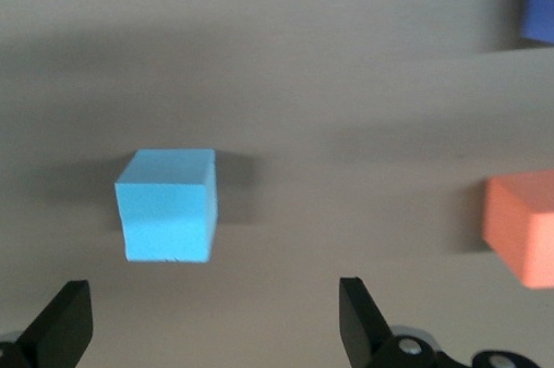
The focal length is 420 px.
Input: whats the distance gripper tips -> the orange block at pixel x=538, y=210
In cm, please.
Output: 24.1 centimeters
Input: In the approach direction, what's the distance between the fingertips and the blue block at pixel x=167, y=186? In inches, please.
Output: 4.0 inches
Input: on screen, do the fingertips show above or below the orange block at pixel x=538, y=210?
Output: Below
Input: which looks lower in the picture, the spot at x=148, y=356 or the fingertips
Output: The spot at x=148, y=356
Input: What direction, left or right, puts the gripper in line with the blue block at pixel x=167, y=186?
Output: Left
